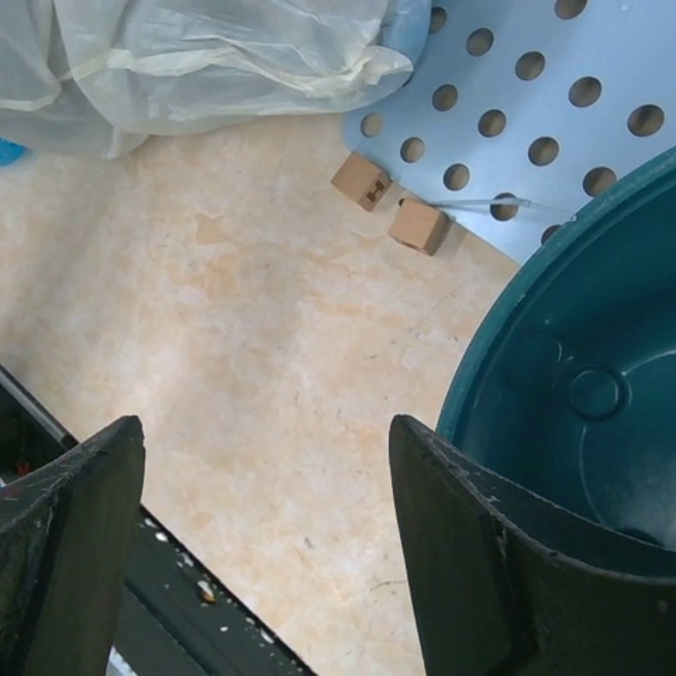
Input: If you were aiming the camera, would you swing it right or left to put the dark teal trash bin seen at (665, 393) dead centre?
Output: right
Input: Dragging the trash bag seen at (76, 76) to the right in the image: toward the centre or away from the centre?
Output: toward the centre
